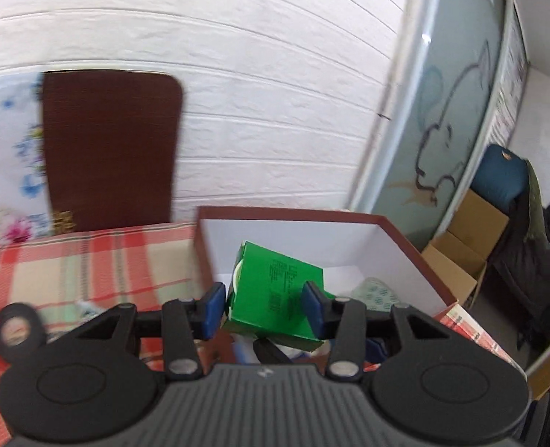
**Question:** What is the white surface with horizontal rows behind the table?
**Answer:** It is a painted brick wall.

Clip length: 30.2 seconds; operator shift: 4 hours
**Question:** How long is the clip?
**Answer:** The clip is 30.2 seconds long.

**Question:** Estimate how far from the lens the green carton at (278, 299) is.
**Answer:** 145 mm

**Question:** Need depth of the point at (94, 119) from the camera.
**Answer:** 284 mm

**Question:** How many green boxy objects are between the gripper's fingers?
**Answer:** One

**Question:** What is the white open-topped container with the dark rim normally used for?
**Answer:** It is used for holding or storing things.

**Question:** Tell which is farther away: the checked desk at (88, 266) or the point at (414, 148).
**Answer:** the point at (414, 148)

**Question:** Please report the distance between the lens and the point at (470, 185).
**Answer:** 1254 mm

